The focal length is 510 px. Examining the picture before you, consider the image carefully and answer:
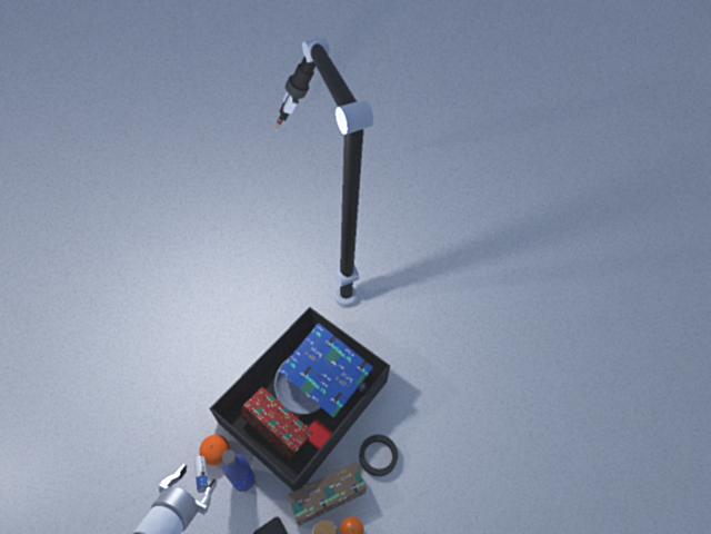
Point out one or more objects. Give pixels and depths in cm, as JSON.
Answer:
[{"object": "tile", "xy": [319, 434], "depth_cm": 142.8}, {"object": "box", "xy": [326, 369], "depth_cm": 137.5}, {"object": "bottle", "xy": [238, 471], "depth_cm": 121.8}]

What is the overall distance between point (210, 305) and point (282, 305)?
0.233 meters

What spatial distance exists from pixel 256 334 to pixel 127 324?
1.342ft

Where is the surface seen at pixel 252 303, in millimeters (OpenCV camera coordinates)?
(-335, 118, 1671)

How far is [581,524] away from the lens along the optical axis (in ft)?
4.338

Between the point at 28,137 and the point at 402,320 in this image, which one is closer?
the point at 402,320

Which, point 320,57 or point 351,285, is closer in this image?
point 320,57

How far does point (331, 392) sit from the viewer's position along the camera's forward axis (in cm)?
135.8

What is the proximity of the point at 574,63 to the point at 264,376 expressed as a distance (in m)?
2.100

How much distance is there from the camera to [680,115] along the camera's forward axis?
2.283 metres

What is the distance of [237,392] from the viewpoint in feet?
4.675

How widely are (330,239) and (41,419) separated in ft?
3.372

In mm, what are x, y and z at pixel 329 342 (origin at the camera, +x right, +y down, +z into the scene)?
(-71, 204, 1395)

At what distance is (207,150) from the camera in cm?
206.9

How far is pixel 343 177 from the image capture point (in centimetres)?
119.7

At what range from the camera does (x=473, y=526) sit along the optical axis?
4.306 feet

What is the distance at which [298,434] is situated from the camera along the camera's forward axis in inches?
53.46

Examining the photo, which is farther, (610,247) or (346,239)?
(610,247)
